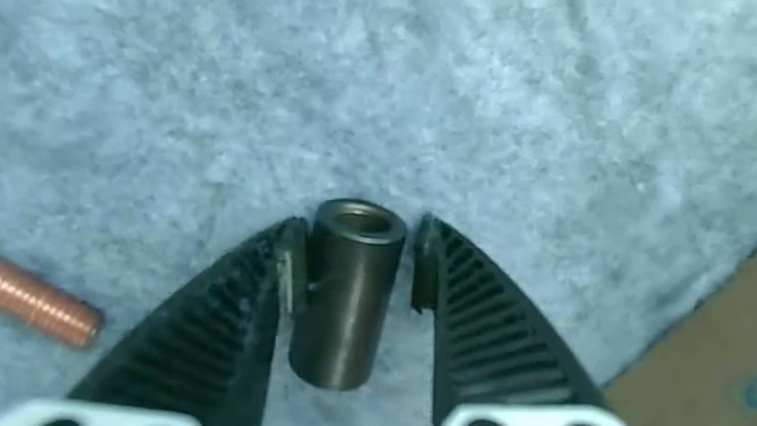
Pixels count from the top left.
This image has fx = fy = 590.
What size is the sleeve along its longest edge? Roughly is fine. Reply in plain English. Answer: It comes to about 4 cm.
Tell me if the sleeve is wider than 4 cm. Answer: no
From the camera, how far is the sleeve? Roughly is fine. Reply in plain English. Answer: 11 cm from the camera.
